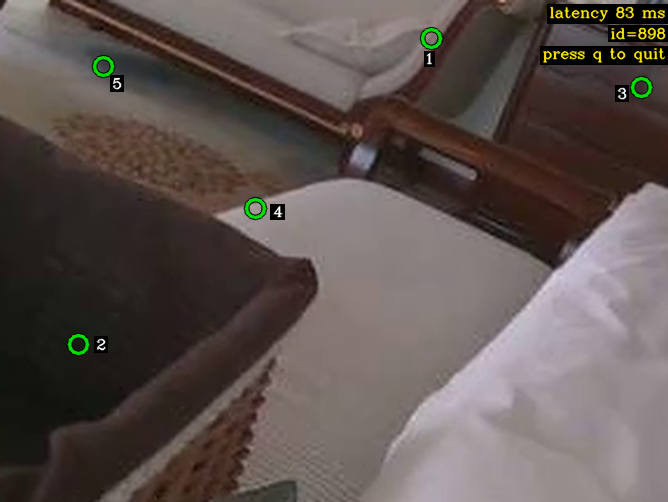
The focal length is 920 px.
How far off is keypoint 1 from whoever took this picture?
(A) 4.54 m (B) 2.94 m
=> B
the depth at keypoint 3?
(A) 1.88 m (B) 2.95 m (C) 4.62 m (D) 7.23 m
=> B
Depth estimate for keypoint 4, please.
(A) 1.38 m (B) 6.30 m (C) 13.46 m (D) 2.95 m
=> A
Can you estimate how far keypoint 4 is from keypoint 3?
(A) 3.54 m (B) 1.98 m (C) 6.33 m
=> B
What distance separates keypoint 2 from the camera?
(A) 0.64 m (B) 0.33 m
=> A
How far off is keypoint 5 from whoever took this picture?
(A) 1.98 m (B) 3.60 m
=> B
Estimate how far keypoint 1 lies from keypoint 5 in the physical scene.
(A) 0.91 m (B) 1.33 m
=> B
